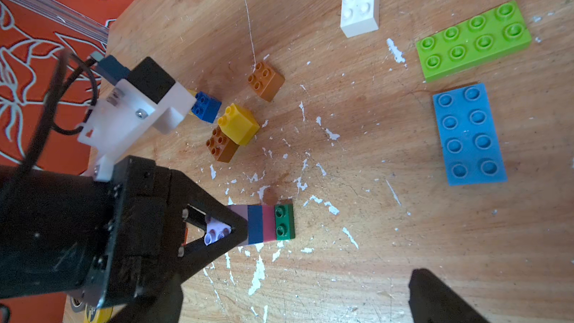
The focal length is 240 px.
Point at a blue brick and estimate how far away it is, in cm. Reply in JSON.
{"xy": [473, 158], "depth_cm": 16.4}
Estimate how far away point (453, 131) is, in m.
0.174
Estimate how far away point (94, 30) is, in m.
0.728
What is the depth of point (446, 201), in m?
0.176
